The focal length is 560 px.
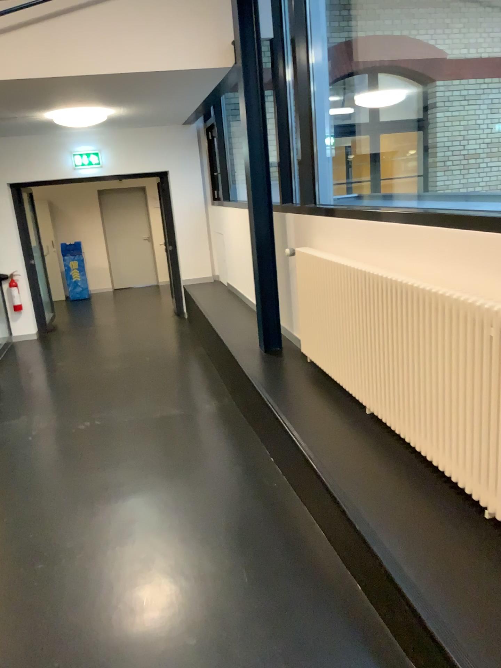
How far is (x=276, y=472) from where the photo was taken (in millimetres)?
3232

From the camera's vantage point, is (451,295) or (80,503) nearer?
(451,295)

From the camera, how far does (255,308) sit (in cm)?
445

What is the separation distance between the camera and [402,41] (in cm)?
434

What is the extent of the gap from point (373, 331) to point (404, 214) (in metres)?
0.57

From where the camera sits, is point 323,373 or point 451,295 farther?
point 323,373

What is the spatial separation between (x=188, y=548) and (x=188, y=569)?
165mm

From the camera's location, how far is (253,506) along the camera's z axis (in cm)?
292

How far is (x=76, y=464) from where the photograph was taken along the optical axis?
3678mm

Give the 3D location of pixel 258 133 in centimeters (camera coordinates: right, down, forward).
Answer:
(7, -143, 410)

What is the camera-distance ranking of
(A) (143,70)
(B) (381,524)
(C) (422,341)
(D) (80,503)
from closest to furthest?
(B) (381,524) < (C) (422,341) < (D) (80,503) < (A) (143,70)

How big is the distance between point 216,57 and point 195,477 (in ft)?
9.73

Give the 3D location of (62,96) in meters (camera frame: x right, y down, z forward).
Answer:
(-1.51, -1.86, 4.50)

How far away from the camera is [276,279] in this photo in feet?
14.3

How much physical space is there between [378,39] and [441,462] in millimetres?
3471

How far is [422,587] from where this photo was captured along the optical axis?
5.79 ft

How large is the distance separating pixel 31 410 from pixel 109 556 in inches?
103

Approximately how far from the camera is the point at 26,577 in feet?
8.15

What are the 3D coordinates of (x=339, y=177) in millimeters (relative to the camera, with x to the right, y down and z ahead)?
(688, -1142, 4262)

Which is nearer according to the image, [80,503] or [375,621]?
[375,621]

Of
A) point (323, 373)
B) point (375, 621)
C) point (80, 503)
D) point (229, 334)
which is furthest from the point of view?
point (229, 334)

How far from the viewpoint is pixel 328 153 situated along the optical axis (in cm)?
397

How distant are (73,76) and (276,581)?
11.5 feet
